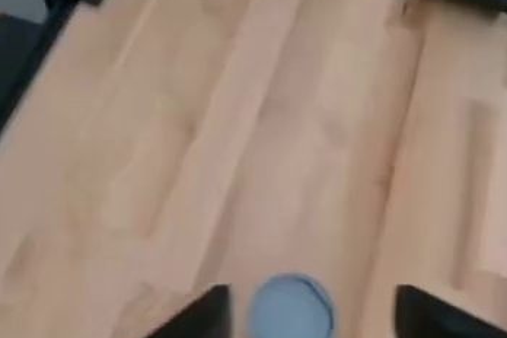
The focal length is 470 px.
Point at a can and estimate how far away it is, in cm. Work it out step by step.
Position in the image: (292, 318)
Edges: (246, 321), (335, 321)
Apparent size = 335 − 246 = 89 px
Physical size ≈ 6.2 cm
Distance from the camera = focal length × physical size / apparent size = 470 × 6.2 / 89 = 32.7 cm
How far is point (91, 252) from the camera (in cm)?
37.4
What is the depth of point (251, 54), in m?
0.459
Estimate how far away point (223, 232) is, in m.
0.397
